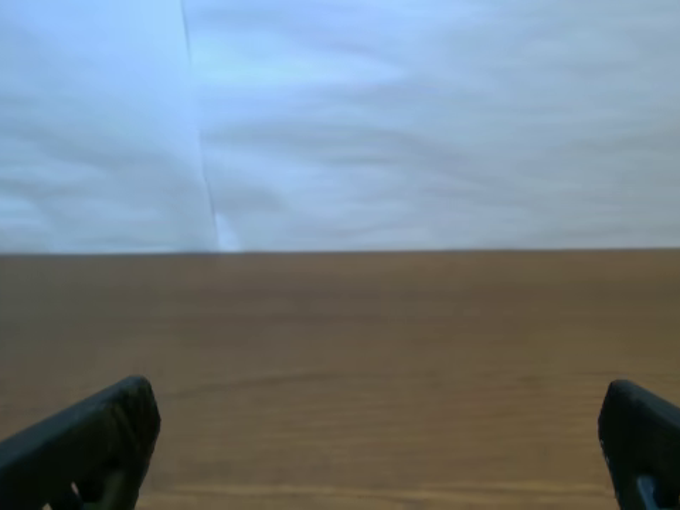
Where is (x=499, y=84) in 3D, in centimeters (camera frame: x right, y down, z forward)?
(19.6, -21.0, 55.6)

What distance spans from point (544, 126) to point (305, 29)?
1.047 feet

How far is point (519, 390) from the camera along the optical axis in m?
0.397

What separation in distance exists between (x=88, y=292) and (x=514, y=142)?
573mm

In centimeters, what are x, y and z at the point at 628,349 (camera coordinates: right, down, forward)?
(28.7, 9.4, 43.7)

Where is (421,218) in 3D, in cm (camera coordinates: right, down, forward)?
(11.5, -5.0, 64.4)

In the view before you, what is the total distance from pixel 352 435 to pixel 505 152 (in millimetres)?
414

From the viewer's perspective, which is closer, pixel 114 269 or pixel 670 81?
pixel 670 81

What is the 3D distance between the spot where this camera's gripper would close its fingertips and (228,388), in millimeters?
355

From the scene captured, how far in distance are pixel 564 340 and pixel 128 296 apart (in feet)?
1.657

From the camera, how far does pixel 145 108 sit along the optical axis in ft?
1.999

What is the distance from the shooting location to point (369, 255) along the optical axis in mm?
657

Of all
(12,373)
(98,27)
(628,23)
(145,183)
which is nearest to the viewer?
(12,373)

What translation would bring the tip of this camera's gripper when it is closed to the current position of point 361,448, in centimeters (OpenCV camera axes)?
(0.9, 11.6, 25.4)

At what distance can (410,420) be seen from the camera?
37.6cm

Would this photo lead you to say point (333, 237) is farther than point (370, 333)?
Yes

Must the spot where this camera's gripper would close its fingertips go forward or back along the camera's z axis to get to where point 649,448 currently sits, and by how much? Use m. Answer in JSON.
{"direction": "back", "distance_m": 0.022}

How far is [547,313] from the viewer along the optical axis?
503 mm

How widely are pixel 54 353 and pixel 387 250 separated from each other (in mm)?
414

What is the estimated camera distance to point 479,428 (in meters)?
0.361

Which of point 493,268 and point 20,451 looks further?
point 493,268

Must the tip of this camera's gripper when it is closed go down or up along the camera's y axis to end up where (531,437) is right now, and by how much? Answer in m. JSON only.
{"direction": "down", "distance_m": 0.111}

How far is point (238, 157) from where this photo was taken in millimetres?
628

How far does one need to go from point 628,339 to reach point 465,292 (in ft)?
0.593

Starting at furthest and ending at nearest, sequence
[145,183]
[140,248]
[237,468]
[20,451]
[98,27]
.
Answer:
[140,248], [145,183], [98,27], [237,468], [20,451]

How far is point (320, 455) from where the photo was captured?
350mm

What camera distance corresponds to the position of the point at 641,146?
1.884ft
